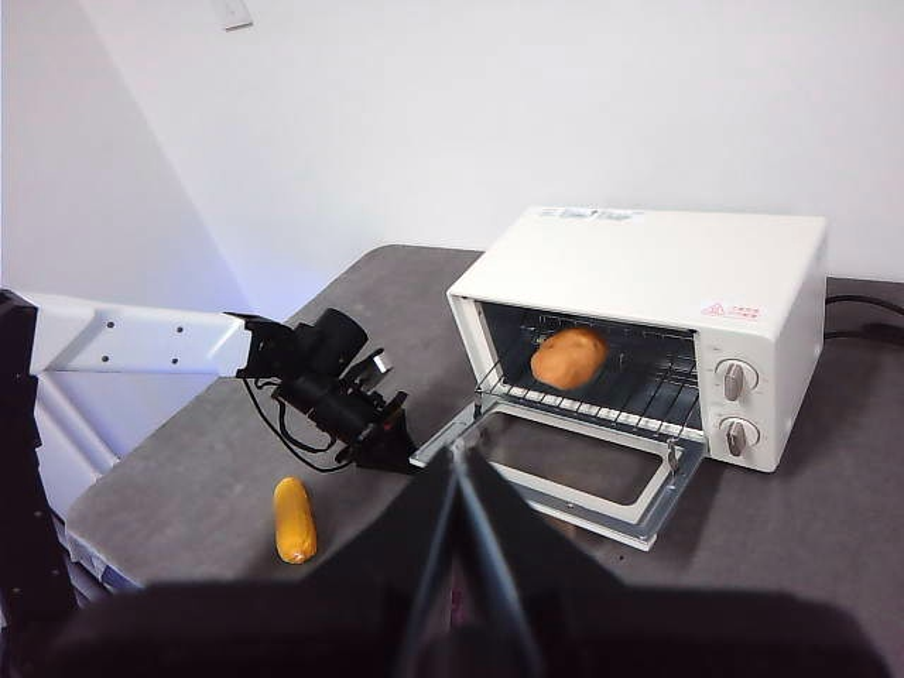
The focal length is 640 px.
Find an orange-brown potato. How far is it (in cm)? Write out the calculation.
Pixel: (567, 360)
Edges: (544, 382), (594, 332)
Size in pixels = √((594 − 544)² + (382 − 332)²) = 71 px
Real size ≈ 7.9 cm
Depth = focal length × real size / size in pixels = 640 × 7.9 / 71 = 71.2 cm
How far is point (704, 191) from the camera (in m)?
0.924
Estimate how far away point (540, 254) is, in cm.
75.8
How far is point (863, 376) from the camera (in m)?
0.749
